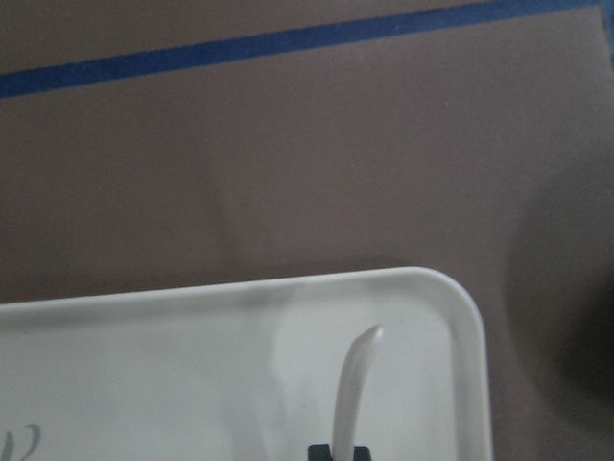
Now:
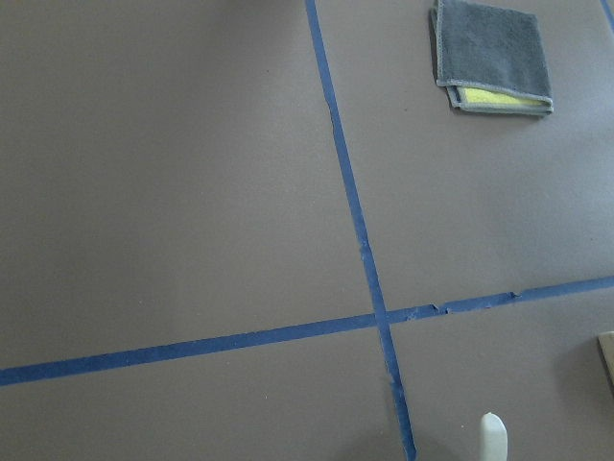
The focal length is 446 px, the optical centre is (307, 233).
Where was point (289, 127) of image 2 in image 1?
out of view
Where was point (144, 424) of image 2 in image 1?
[282, 138]
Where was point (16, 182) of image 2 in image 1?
out of view
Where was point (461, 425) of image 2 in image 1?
out of view
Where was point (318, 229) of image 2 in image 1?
out of view
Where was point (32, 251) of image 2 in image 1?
out of view
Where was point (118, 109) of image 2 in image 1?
out of view
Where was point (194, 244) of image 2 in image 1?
out of view
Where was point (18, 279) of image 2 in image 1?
out of view
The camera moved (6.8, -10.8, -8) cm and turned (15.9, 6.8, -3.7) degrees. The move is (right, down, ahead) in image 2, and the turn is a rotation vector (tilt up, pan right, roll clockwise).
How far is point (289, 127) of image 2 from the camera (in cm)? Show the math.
In image 1: out of view, so can't triangulate
Depth ≈ 37.6 cm
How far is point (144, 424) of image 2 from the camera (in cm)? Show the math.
In image 1: (282, 138)
Lens distortion: small
Without the rotation = (282, 138) rotated by (-15.9, -6.8, 3.7) degrees = (231, 260)
Disparity in y = 260 − 424 = -164 px
Pixels from centre = 260 − 233 = 27 px
Depth = (focal length × move down − pixels from centre × move ahead) ÷ disparity = (446 × (-10.8) − 27 × (-8)) ÷ (-164) = (-4816.8 − (-216)) ÷ (-164) = -4600.8 ÷ (-164) = 28.1 cm
